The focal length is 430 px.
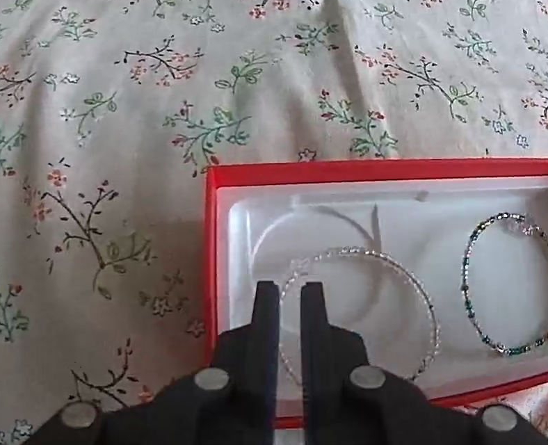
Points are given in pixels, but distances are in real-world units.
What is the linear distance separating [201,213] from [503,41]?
27.4cm

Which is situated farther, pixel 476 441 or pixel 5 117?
pixel 5 117

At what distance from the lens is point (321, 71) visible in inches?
9.64

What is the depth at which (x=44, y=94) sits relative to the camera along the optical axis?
21.9 centimetres

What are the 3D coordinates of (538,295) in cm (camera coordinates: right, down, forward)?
(11.2, 3.4, 15.6)

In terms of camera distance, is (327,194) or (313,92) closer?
(327,194)

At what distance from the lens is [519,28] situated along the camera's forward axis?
29.2cm

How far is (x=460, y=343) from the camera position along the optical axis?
15.1cm

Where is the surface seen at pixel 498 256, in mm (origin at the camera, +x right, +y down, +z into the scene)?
(95, 16, 164)

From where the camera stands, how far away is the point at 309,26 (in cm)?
27.1

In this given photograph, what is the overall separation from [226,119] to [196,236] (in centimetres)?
6.8

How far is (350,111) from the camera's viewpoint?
0.23m

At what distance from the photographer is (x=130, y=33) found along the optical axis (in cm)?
26.3

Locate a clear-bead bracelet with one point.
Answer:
(418, 300)

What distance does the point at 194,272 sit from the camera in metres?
0.19

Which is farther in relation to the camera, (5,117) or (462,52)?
(462,52)

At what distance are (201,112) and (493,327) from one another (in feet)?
0.58

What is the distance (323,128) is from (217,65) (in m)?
0.08
